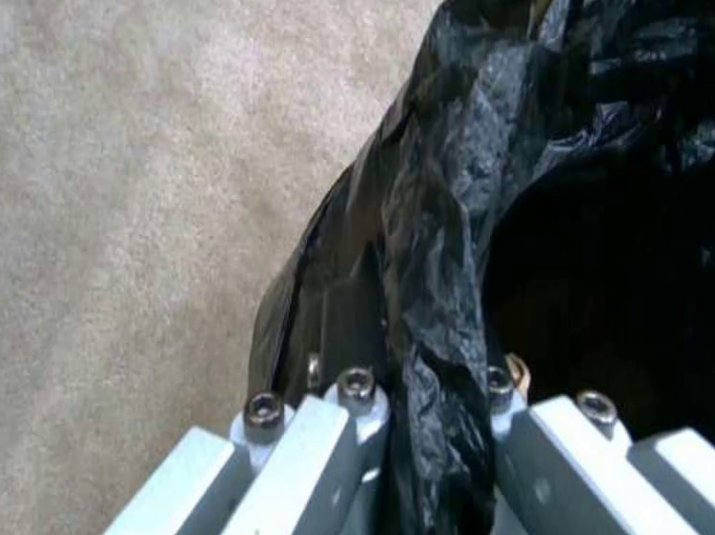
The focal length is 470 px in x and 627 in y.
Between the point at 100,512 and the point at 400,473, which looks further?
the point at 100,512

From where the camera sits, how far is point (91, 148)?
402 mm

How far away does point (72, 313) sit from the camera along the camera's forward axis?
1.151 feet

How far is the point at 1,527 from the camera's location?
0.947 ft

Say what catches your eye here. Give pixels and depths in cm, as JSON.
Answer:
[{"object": "black bag", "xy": [429, 445], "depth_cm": 8.2}]

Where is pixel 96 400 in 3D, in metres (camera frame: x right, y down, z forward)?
(-0.192, 0.074, 0.340)

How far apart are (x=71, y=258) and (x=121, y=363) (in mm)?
75

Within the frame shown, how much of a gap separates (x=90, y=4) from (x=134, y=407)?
0.994 ft

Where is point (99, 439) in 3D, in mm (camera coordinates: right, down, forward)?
(-186, 93, 333)

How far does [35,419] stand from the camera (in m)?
0.316

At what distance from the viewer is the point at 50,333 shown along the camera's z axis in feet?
1.109

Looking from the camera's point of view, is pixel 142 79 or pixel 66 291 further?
pixel 142 79

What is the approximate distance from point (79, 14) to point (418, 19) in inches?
19.88

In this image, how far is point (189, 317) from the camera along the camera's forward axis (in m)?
0.397

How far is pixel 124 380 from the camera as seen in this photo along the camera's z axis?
1.165 ft

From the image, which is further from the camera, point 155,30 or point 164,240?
point 155,30

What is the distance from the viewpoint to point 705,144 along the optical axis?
0.183 m

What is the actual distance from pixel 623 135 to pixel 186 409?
332 mm
